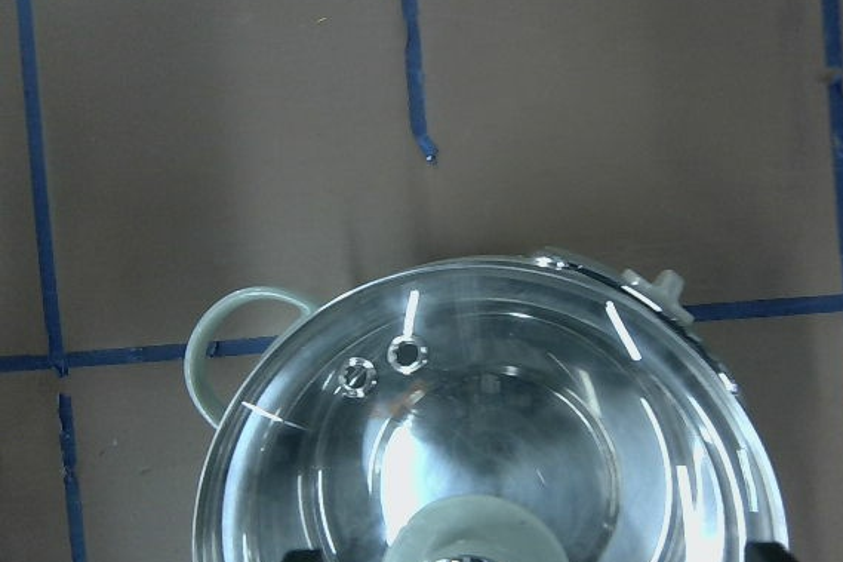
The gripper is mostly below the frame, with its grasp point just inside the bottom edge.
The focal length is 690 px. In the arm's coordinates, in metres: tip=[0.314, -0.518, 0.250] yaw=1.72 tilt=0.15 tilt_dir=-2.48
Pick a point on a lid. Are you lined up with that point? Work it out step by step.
Lid: at (528, 384)
Going straight down, the gripper lands at: (531, 428)
Error right in the image: about -0.001 m
Error up in the image: about 0.024 m
Image right, in the arm's axes = (cos(yaw), sin(yaw)) = (cos(1.72), sin(1.72)) = (-0.149, 0.989)
Image up, in the arm's axes = (-sin(yaw), cos(yaw)) = (-0.989, -0.149)
Move = error right * image right + error up * image up = -0.001 * (-0.149, 0.989) + 0.024 * (-0.989, -0.149) = (-0.024, -0.005) m
Target = tip + move = (0.314, -0.518) + (-0.024, -0.005) = (0.290, -0.523) m
Length of the move = sqrt((-0.024)^2 + (-0.005)^2) = 0.025 m
Lined up (within 0.02 m)? 0.025 >= 0.02, so no
